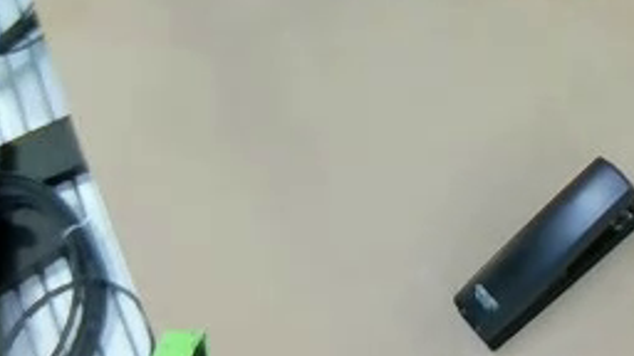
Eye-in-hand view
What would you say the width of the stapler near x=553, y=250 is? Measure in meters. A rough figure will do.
0.04
